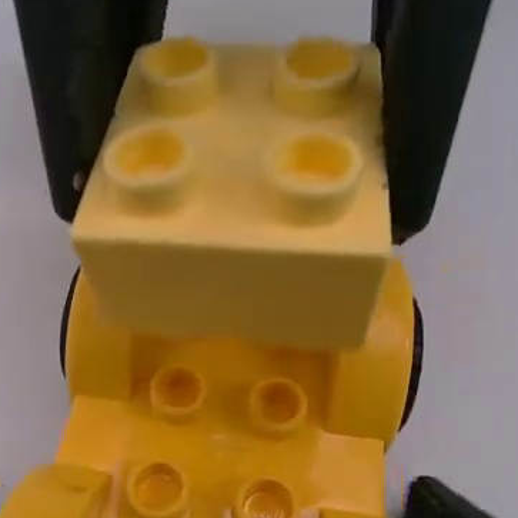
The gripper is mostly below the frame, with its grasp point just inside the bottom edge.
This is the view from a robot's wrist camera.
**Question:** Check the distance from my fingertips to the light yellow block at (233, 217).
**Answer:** about 0.058 m

